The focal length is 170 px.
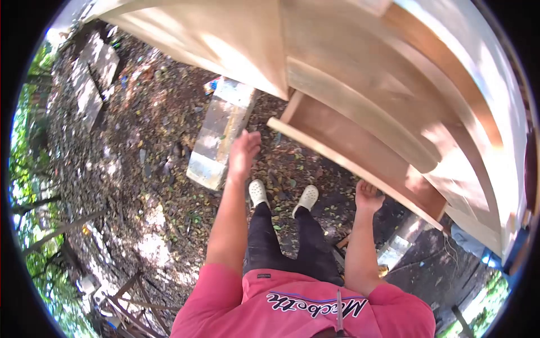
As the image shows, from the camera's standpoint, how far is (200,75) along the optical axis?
3.599 ft

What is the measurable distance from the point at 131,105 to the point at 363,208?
6.261 ft

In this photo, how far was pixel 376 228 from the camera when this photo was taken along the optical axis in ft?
3.941

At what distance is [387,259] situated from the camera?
2.744 ft

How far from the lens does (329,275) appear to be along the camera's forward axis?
507mm

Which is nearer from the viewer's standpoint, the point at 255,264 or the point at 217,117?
the point at 255,264

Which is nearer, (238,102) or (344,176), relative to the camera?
(238,102)

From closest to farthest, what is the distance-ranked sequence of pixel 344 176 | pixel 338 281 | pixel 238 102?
pixel 338 281 → pixel 238 102 → pixel 344 176

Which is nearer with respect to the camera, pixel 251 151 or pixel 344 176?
pixel 251 151

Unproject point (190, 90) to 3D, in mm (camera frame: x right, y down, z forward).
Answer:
(-654, -620, 1120)

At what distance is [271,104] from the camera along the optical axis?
1.085m

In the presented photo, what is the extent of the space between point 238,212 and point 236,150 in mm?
166

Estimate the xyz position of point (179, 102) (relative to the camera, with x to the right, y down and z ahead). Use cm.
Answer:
(-75.5, -53.6, 114.3)

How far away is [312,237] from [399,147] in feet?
1.679

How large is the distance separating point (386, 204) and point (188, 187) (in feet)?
5.314

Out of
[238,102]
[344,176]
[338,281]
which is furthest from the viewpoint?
[344,176]

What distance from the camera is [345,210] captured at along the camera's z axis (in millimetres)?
1242

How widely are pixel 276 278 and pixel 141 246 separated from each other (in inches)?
71.45

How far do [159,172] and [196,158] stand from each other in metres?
0.704

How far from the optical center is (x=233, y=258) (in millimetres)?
352

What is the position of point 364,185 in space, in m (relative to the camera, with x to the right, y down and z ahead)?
(0.337, 0.057, 0.587)

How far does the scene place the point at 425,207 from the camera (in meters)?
0.527

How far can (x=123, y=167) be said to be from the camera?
124.0 centimetres
